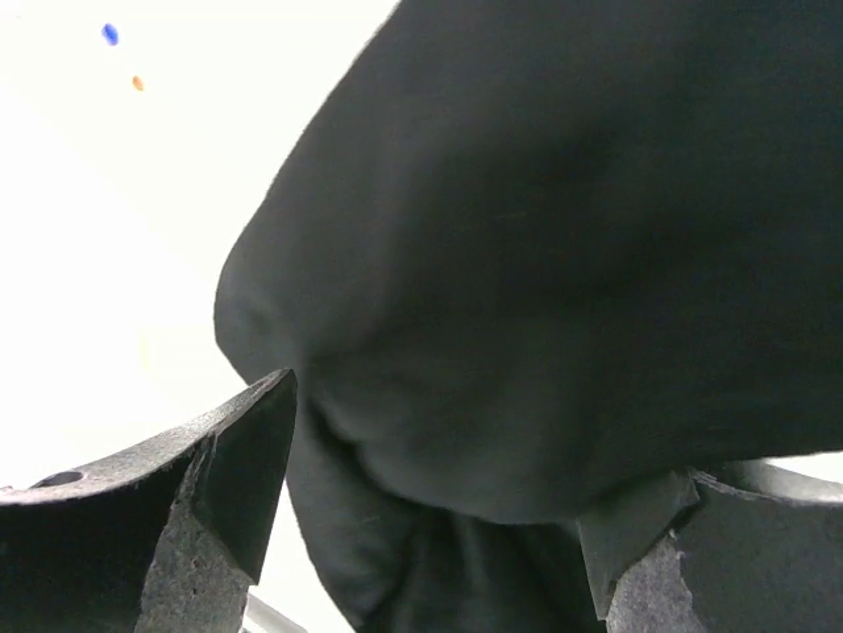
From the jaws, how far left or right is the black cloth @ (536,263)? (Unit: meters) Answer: Right 0.024 m
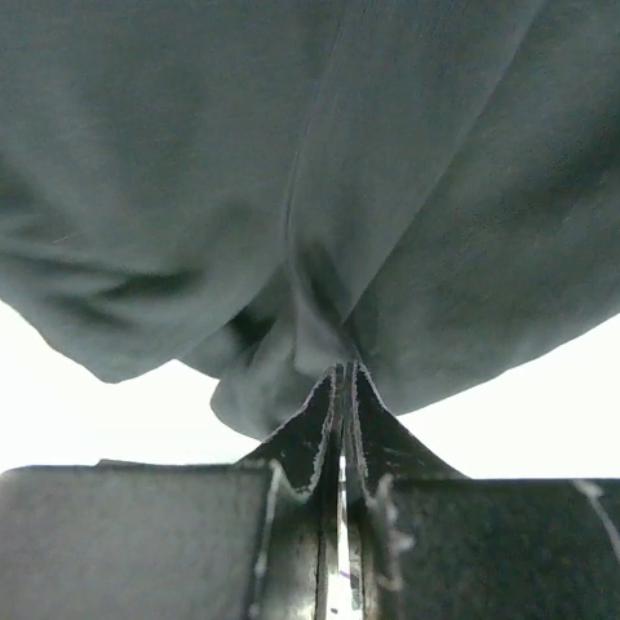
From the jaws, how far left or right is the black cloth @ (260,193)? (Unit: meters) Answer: Left 0.023 m
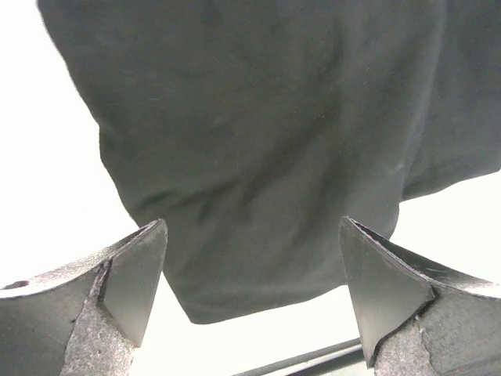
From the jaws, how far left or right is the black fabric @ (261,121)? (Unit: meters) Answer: Right 0.007 m
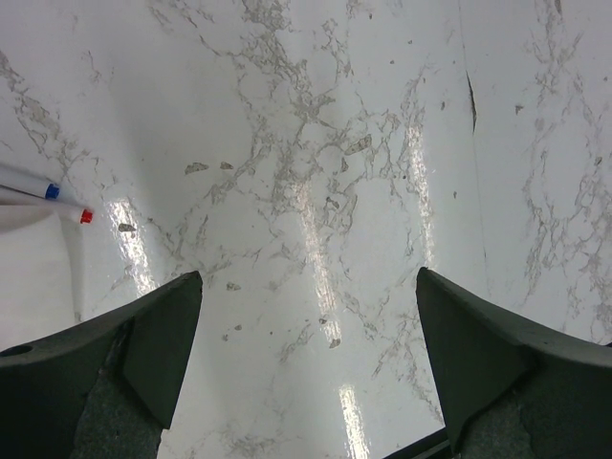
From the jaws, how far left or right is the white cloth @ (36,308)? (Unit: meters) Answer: Left 0.153 m
